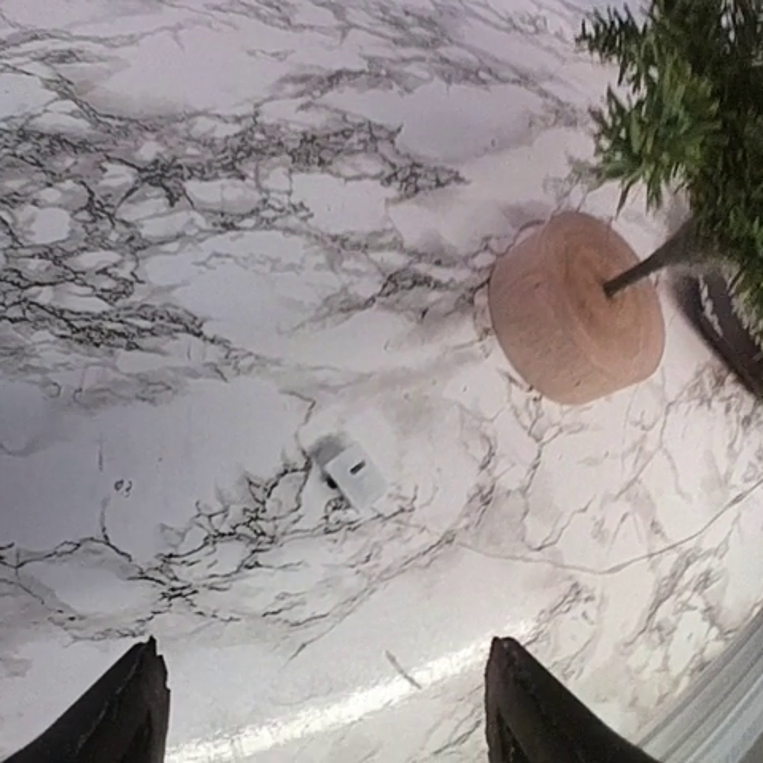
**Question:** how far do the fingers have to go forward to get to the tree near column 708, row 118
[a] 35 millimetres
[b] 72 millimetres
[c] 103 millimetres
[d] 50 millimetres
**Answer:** c

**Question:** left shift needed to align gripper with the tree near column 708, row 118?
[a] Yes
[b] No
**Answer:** b

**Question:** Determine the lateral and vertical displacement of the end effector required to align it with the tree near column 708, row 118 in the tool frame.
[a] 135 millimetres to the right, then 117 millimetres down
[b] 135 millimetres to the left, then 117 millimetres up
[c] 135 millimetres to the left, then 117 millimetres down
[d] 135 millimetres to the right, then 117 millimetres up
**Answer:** d

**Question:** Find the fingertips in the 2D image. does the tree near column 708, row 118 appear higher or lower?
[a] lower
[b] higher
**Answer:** b

